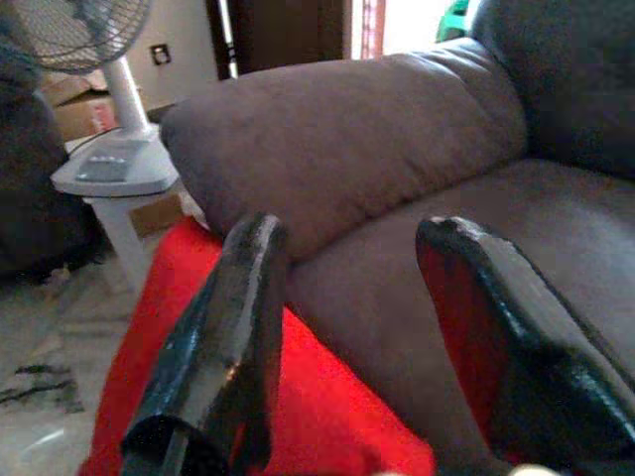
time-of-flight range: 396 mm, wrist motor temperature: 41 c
### Is point 331,324 nearer to the camera than point 285,101, or the other way round? Answer in a sentence.
Of point 285,101 and point 331,324, the camera is closer to point 331,324.

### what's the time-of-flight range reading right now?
the time-of-flight range reads 396 mm.

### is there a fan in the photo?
yes, there's a fan at the upper left.

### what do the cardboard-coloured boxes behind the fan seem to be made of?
they look like they're made of cardboard.

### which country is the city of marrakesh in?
morocco

### Tell me the distance from the viewpoint to the armrest @ 336,129. (in inches) Answer in a sentence.
Relative to the camera, the armrest @ 336,129 sits at a depth of 18.7 inches.

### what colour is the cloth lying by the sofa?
bright red

### Need depth of point 364,111 from the camera. (in inches) Answer in a sentence.
From the lens, point 364,111 is about 19.8 inches away.

